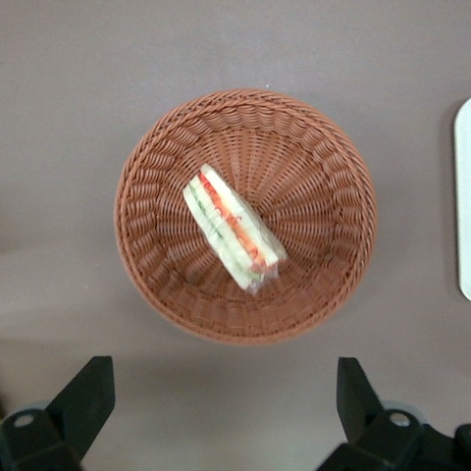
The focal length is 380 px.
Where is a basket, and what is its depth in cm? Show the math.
Pixel: (338, 196)
Opposite edges: (114, 216), (376, 216)
Apparent size = 376 − 114 = 262 px
Physical size ≈ 28.9 cm
Distance from the camera = focal length × physical size / apparent size = 380 × 28.9 / 262 = 41.9 cm
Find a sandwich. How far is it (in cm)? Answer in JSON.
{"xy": [234, 240], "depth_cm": 37.9}
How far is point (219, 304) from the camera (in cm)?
48.9
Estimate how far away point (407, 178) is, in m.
0.47
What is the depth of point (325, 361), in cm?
53.4
